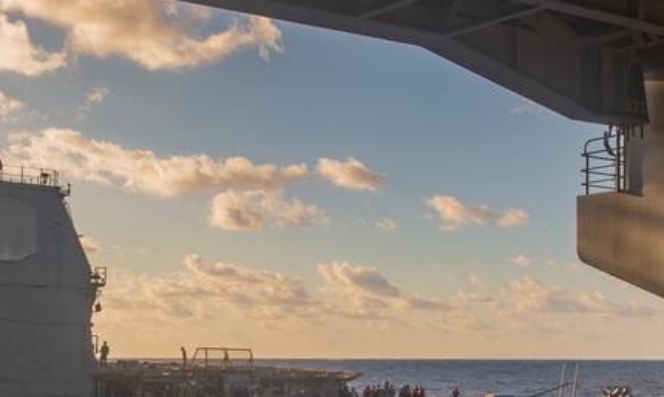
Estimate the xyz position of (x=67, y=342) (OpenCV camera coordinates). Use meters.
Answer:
(-6.70, 3.64, 26.17)

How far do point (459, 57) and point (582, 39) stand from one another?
1.83m

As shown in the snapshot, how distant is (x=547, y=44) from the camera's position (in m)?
12.0

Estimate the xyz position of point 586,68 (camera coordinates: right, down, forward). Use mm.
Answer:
(2979, -1507, 12381)

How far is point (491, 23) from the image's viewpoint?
34.4 feet

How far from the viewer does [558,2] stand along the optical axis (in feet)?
31.0

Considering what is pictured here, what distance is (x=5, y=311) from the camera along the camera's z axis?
25.5 meters

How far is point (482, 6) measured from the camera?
35.8ft

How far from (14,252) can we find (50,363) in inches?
116

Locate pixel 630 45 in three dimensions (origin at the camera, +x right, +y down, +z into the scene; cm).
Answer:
(350, -178, 1239)

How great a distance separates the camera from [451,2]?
10.6 meters

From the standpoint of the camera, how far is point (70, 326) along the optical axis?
26.4m

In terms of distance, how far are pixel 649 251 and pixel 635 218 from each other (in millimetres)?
456

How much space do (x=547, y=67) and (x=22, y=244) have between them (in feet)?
58.3

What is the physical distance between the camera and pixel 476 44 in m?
11.4

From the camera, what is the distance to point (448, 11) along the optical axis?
10437 mm
